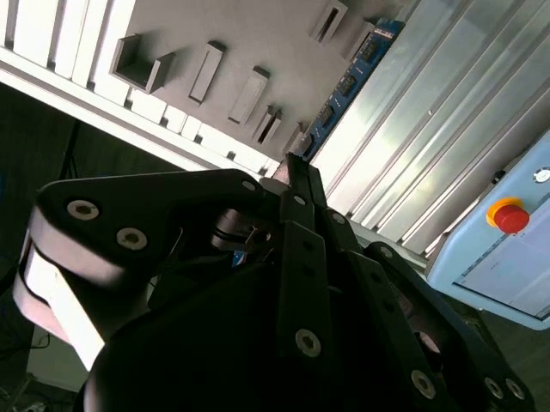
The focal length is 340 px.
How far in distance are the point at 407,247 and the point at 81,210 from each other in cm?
42.4

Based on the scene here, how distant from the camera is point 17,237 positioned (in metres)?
1.509

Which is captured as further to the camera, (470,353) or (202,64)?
(202,64)

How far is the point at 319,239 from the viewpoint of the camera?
10.2cm

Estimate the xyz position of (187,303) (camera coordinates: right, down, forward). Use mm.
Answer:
(-18, 20, 69)

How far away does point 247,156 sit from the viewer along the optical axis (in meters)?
0.380

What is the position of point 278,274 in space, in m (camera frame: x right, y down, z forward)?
(0.001, 0.017, 0.082)

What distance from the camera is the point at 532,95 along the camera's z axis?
33.4cm

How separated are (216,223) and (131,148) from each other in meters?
1.277

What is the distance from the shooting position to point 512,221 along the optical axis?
1.117ft

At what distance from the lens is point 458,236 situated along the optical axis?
0.375m

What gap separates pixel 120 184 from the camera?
8.5cm

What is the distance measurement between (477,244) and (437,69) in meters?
0.196

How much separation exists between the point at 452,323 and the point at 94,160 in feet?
4.650

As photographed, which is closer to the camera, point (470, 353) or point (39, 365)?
point (470, 353)

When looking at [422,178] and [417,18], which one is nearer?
[417,18]

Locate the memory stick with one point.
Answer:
[348, 81]

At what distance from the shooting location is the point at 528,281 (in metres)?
0.420
